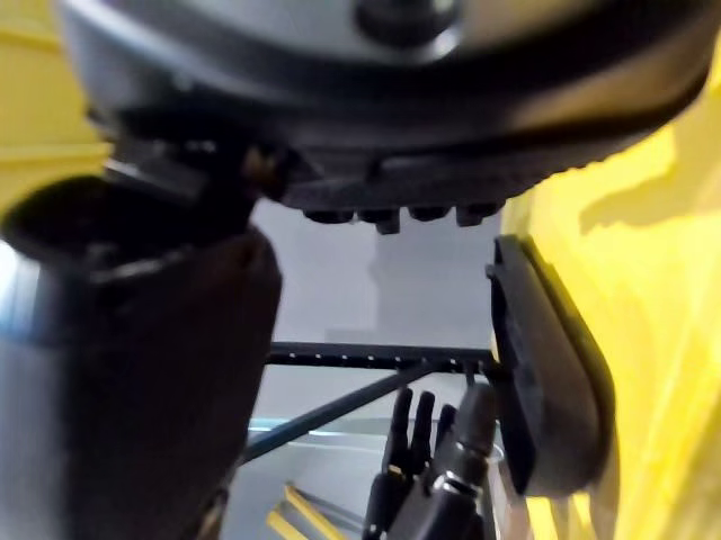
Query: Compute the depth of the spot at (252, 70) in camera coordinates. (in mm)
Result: The camera is 42 millimeters from the spot at (252, 70).
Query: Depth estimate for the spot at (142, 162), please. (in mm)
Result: The depth is 49 millimeters.
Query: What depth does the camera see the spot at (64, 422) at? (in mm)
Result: Close to 38 millimeters.
